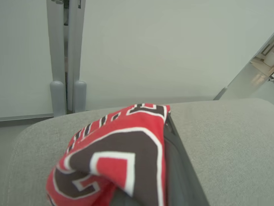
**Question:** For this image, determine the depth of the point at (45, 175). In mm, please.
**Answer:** 210

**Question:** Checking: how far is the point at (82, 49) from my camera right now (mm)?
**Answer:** 476

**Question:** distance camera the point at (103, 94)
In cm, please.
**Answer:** 62.6

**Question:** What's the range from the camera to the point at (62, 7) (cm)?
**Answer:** 39.0

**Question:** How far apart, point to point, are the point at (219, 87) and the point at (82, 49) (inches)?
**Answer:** 31.5

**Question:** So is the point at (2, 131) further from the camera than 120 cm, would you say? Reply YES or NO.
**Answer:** NO.

